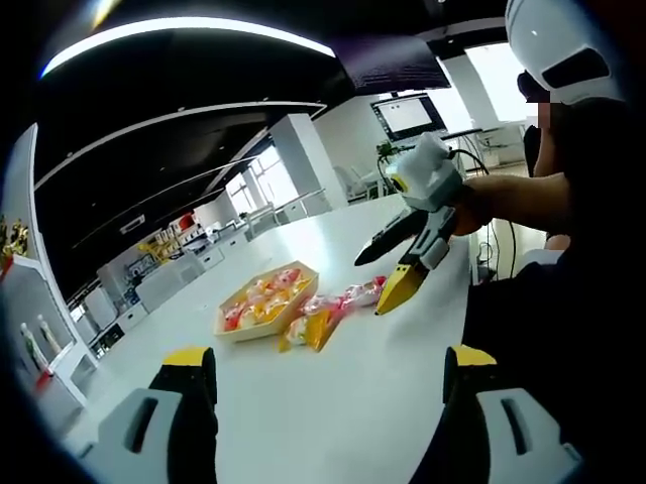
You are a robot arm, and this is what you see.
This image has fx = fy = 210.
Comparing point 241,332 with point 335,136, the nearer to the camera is point 241,332.
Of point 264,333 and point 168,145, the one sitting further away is point 168,145.
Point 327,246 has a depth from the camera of 55 cm.
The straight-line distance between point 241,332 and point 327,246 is 33 cm.
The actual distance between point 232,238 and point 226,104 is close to 212 cm.
